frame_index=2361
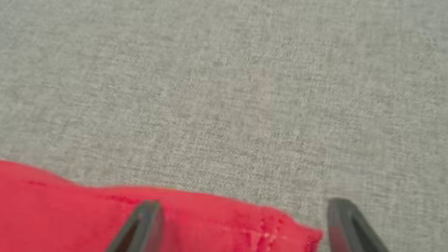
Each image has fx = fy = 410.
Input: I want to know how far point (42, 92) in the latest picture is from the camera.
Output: ~0.161 meters
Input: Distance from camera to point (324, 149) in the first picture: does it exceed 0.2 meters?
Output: nope
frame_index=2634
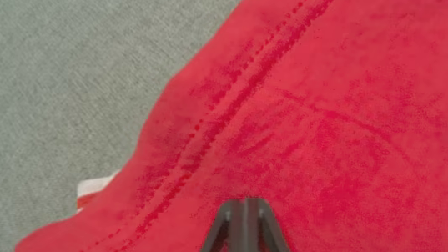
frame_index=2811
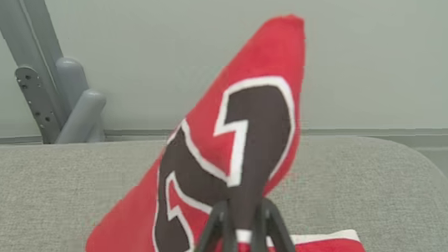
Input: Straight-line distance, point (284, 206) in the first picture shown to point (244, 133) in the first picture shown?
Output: ~0.031 meters
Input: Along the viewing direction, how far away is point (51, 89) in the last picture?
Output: ~0.702 meters
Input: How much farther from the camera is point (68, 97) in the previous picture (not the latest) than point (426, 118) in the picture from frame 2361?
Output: 0.041 meters
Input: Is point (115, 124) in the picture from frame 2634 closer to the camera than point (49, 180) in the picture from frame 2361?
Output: nope
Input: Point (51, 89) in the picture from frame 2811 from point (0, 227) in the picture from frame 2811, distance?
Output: ~0.423 meters
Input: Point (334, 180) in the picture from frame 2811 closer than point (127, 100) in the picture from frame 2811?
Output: yep
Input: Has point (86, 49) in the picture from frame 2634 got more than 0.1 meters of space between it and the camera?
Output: yep
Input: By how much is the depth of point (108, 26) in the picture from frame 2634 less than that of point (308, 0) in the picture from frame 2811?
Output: 0.427 meters
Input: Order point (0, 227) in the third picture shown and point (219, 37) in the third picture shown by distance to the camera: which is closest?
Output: point (0, 227) in the third picture shown
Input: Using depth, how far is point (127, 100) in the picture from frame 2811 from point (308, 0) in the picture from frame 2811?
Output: ~0.345 meters
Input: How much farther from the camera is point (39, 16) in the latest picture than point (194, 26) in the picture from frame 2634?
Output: 0.436 meters
